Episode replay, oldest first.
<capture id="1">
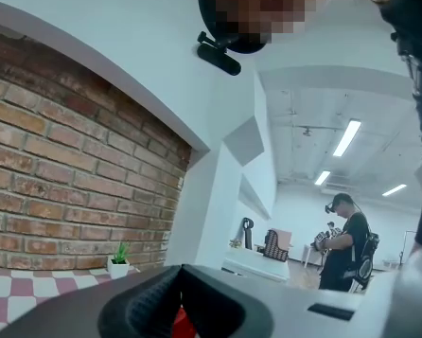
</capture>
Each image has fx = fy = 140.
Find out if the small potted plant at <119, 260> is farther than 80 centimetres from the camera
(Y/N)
N

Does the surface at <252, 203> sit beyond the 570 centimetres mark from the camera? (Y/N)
N

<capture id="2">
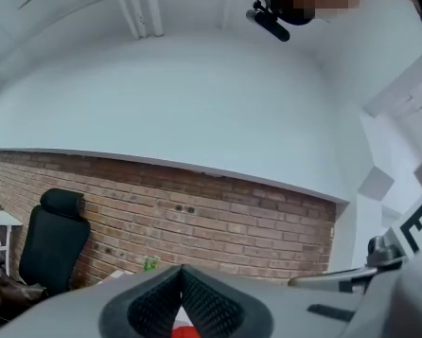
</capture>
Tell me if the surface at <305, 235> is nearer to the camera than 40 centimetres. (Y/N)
N

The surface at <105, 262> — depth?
About 59.5 centimetres

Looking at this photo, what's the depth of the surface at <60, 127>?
About 72.3 centimetres

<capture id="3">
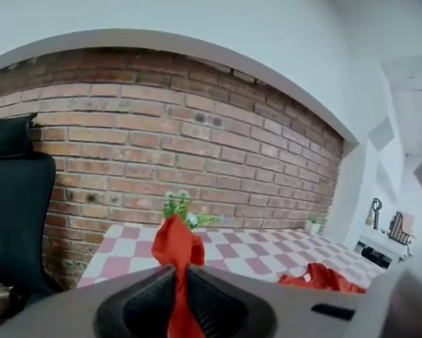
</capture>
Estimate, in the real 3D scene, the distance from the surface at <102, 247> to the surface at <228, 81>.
About 76.7 centimetres

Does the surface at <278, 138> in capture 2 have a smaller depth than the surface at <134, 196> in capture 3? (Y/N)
N

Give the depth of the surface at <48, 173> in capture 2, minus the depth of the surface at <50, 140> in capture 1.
45.2 centimetres

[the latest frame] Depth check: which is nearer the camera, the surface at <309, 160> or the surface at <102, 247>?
The surface at <102, 247>

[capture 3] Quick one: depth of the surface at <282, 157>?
About 72.8 centimetres

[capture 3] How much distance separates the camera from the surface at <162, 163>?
About 51.6 centimetres

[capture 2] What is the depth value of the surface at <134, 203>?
About 75.4 centimetres

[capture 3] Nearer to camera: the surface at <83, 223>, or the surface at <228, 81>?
The surface at <83, 223>

